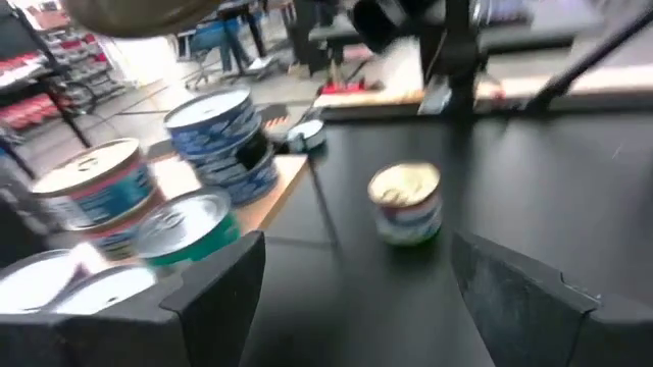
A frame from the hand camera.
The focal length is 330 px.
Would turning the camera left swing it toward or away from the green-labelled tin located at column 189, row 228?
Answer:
toward
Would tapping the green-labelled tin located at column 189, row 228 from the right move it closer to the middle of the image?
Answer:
no
